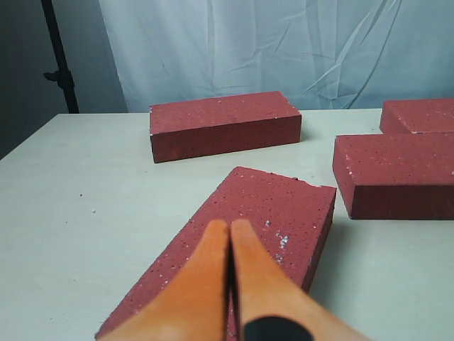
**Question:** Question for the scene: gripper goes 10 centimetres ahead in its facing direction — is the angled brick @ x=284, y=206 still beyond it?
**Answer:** yes

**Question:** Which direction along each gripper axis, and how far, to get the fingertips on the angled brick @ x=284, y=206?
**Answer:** Move the gripper 58 millimetres right, 102 millimetres down and 213 millimetres forward.

